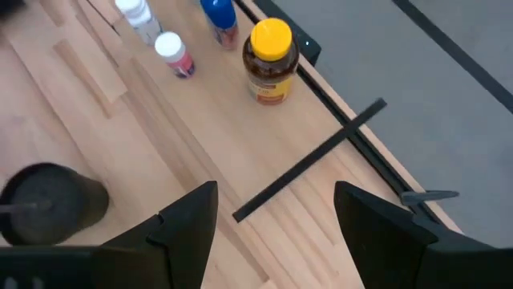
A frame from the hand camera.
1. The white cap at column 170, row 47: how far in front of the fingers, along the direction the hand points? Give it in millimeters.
About 293 millimeters
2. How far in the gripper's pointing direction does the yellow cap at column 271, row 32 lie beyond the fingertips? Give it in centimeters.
About 23 centimeters
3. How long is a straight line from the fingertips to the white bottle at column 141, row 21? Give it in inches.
About 16 inches
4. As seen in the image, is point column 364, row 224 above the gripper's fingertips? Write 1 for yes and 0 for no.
0
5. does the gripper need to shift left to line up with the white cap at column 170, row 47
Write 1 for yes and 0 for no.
1
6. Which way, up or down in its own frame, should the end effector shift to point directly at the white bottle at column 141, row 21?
Up
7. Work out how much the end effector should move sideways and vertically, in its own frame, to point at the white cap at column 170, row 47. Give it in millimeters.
Left 130 millimeters, then up 56 millimeters
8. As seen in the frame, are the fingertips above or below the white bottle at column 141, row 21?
Below
